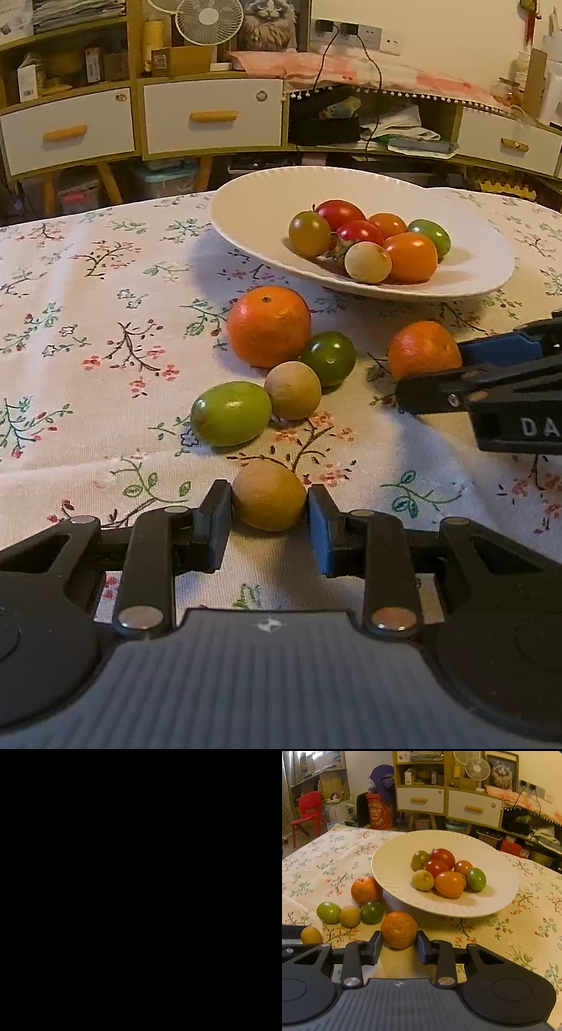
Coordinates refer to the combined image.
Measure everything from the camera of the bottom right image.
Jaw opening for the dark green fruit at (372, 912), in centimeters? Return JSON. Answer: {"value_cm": 2.9}
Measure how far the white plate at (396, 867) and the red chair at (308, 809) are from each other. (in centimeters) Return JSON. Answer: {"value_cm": 168.2}
